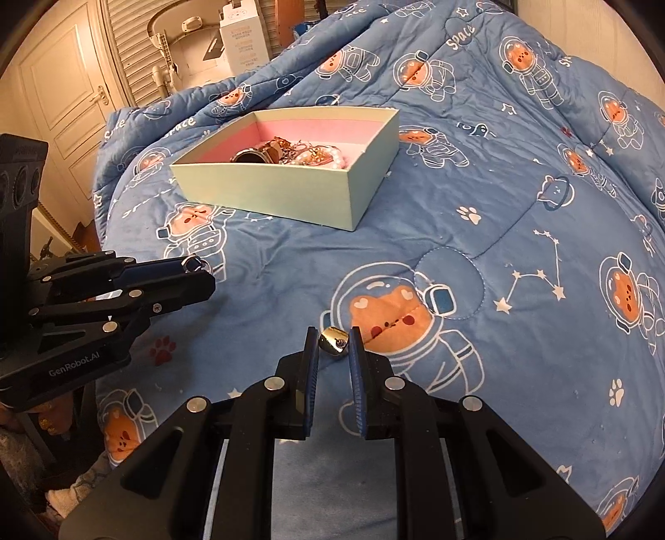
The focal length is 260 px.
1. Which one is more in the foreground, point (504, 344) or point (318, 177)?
point (504, 344)
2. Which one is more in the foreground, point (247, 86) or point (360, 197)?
point (360, 197)
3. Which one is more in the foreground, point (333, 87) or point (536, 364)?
point (536, 364)
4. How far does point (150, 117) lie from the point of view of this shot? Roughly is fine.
about 33 centimetres
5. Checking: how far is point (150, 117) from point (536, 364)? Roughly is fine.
about 62 centimetres
